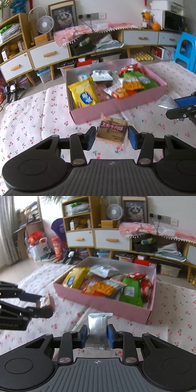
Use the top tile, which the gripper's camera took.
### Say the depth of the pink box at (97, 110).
23.2 cm

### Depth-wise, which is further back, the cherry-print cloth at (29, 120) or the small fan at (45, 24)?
the small fan

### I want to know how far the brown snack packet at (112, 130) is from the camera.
14.7 cm

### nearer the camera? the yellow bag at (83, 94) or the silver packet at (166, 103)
the silver packet

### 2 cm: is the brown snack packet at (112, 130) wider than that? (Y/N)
Y

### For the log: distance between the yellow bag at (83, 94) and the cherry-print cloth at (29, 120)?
18.1 cm

